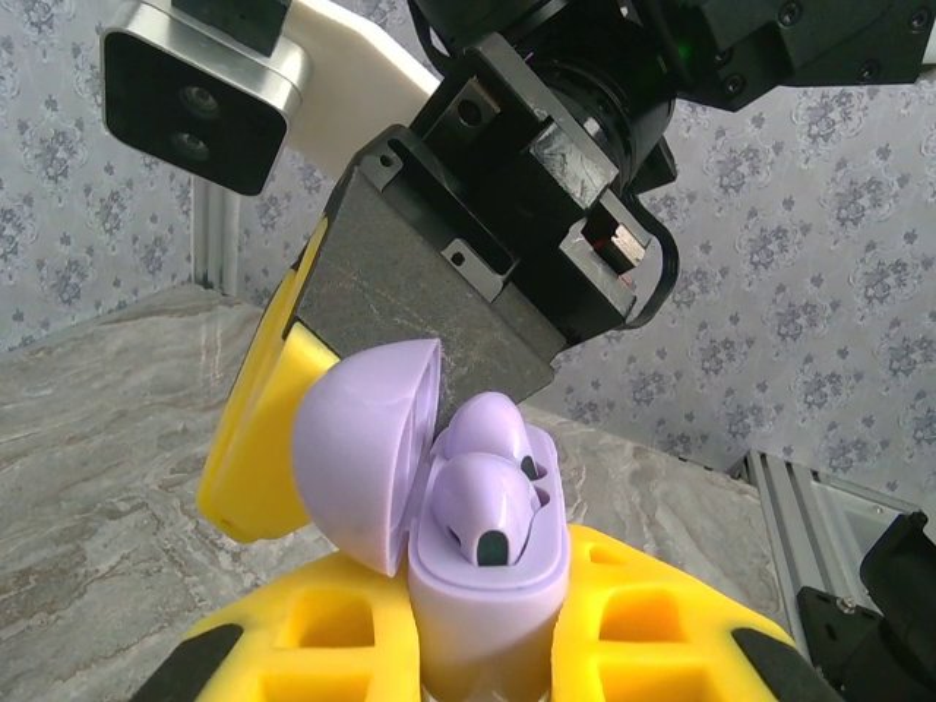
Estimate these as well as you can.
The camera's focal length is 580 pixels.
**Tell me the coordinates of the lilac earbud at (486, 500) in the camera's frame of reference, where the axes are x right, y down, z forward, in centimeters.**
[0.1, 1.7, 6.6]

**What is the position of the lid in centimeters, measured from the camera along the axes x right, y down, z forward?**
[-1.3, 0.8, 6.7]

